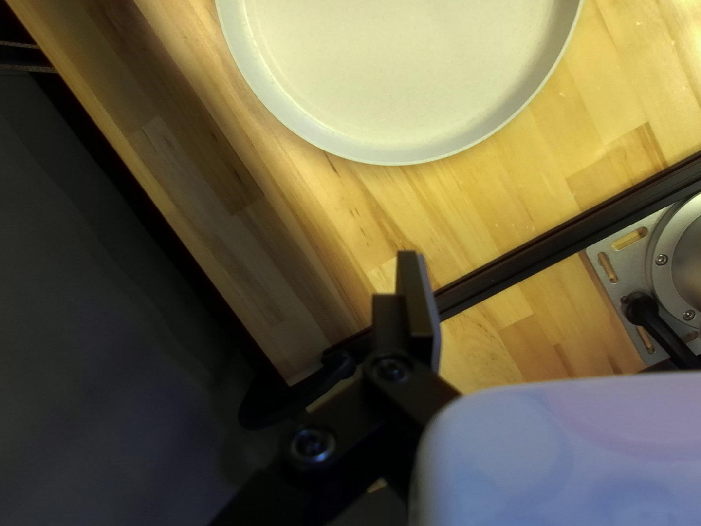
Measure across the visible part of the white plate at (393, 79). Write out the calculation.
True span ≈ 21.2 cm
Edges: (248, 82), (544, 82)
Span in the image = 544 - 248 = 296 px
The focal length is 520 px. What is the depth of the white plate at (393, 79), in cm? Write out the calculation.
Depth = focal length × true span / span in the image = 520 × 21.2 / 296 = 37.2 cm
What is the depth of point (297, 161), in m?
0.411
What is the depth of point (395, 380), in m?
0.101
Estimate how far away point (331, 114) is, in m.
0.393
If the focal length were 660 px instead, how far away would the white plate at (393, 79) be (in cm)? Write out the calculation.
Depth = focal length × true span / span in the image = 660 × 21.2 / 296 = 47.3 cm
